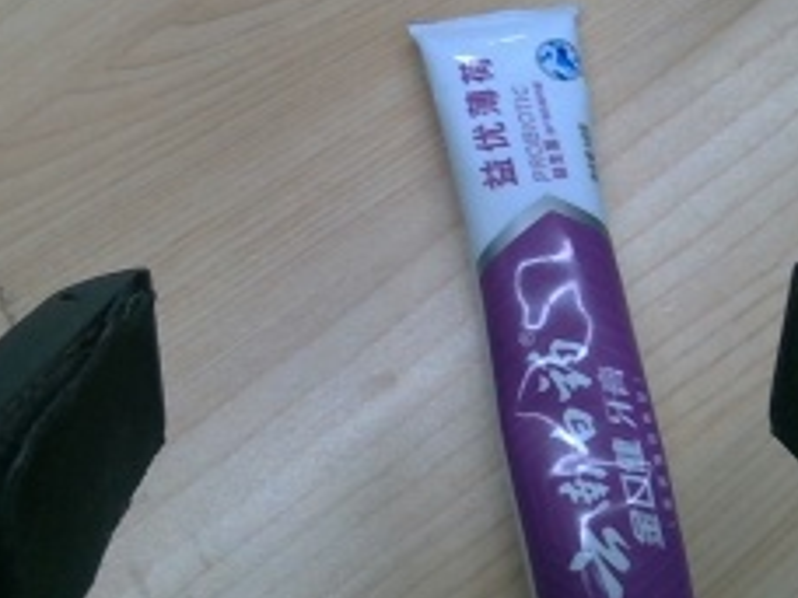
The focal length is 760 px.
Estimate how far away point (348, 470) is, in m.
0.184
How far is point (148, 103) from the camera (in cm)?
22.0
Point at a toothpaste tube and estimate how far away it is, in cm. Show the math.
Pixel: (586, 459)
Edges: (496, 365), (630, 338)
Size in pixels = √((630 - 496)² + (365 - 338)²) = 137 px
Physical size ≈ 3.0 cm
Depth = focal length · physical size / size in pixels = 760 · 3.0 / 137 = 16.6 cm
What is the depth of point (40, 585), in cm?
6.8
